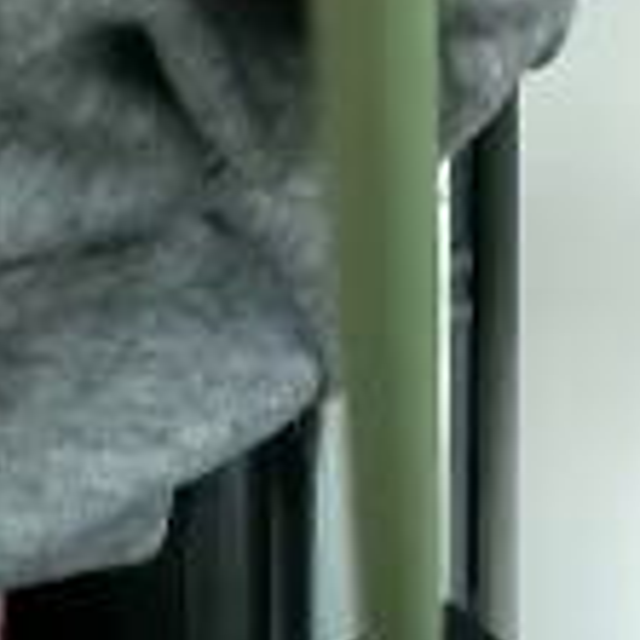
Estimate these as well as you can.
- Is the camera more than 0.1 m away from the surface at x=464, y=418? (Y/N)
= Y
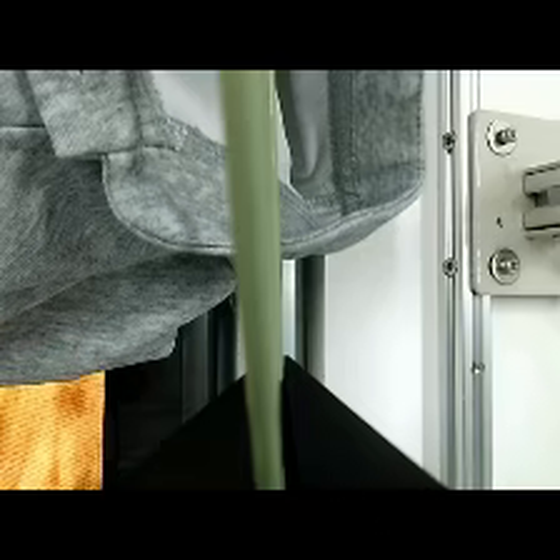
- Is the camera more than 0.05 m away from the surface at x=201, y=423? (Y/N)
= Y
